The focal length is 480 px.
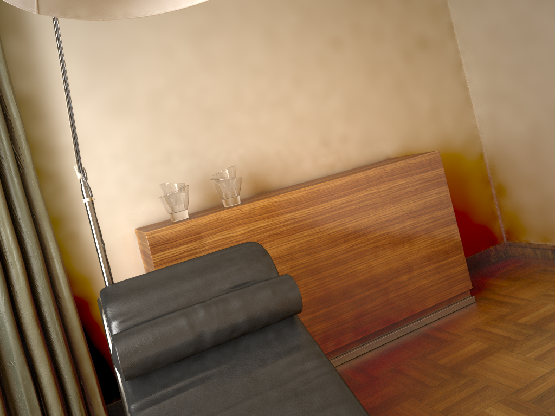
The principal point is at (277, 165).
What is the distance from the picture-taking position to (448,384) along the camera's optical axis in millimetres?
1966

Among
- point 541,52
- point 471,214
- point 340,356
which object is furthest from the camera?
point 471,214

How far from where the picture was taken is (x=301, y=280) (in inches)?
91.5

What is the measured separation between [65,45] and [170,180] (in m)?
0.86

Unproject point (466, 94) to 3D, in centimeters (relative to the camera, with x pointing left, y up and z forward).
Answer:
(-136, 50, 342)

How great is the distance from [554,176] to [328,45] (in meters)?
1.63

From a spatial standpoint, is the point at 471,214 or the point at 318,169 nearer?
the point at 318,169

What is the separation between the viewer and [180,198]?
7.31ft

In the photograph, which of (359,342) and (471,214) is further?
(471,214)

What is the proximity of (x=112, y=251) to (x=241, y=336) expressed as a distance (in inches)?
48.1

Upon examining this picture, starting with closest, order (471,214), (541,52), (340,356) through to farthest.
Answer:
(340,356), (541,52), (471,214)

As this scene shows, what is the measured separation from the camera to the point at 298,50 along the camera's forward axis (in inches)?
115

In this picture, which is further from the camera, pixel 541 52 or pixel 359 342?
pixel 541 52

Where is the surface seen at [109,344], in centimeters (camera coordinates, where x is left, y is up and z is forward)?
(50, -54, 143)

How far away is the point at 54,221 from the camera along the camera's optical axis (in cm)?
233

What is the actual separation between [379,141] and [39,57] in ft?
6.61

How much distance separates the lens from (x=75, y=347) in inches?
82.0

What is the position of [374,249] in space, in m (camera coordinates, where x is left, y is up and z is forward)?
(-0.51, -0.44, 2.50)

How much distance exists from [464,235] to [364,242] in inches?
46.5

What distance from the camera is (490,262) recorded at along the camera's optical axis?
3.37m

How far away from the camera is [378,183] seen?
2.55 m

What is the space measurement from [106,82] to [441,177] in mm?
1894

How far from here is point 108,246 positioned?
2.41 metres
